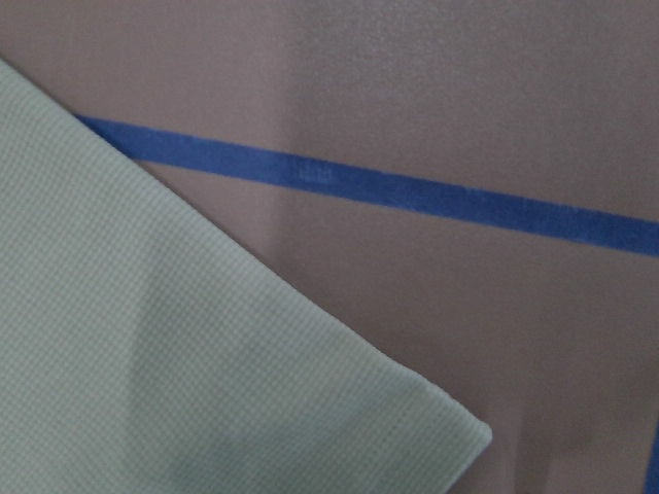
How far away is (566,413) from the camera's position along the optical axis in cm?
14.4

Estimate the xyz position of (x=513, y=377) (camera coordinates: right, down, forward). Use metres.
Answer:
(0.055, 0.040, 0.144)

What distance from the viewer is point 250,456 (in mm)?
145

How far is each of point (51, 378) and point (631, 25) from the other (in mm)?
202

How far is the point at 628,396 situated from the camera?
0.471 ft

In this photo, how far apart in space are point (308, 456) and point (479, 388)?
2.20 inches

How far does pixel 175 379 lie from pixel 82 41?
0.104 meters

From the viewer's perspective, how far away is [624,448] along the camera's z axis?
0.144 m

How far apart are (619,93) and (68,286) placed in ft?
0.568

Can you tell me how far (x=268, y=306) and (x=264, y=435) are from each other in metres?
0.039

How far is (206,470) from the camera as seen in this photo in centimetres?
14.6

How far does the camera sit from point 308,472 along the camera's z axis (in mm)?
146

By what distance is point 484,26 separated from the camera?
138 mm

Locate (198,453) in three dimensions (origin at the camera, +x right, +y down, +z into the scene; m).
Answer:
(-0.040, 0.064, 0.145)

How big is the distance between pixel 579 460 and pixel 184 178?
147mm

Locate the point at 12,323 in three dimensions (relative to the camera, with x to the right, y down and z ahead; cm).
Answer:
(-9.7, 2.4, 14.5)

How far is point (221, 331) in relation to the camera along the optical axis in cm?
14.3

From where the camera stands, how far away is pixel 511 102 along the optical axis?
0.139 metres
